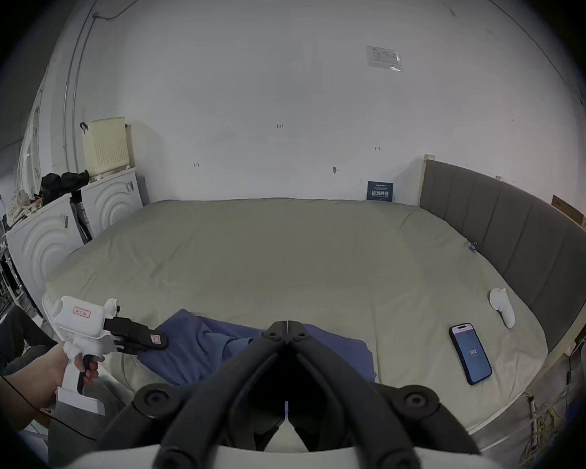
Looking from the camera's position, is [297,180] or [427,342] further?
[297,180]

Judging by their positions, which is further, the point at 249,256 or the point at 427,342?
the point at 249,256

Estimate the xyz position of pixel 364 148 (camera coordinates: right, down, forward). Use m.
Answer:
(0.444, -0.537, 1.052)

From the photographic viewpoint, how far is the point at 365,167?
110.3 cm

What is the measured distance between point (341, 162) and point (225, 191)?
819mm

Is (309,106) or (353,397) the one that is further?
(309,106)

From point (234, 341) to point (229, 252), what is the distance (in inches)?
13.80

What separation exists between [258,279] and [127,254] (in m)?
0.603

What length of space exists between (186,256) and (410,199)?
1.344 meters

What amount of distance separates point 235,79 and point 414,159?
4.236ft

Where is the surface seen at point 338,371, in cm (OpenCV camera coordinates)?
(1.8, 5.2, 5.8)

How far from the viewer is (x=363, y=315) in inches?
14.49

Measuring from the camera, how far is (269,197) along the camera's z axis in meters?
1.274

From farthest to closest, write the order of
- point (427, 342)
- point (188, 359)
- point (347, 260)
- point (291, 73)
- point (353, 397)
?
1. point (291, 73)
2. point (347, 260)
3. point (427, 342)
4. point (188, 359)
5. point (353, 397)

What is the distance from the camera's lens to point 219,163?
3.952ft

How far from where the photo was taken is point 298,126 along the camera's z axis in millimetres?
1046

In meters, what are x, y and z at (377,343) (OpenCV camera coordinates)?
(0.164, 0.208, 0.302)

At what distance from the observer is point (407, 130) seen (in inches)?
37.27

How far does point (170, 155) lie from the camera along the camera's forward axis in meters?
1.209

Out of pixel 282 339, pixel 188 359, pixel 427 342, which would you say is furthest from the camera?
pixel 427 342

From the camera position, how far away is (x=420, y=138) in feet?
3.118

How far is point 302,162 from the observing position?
1.144m

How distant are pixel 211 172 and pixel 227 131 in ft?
1.040
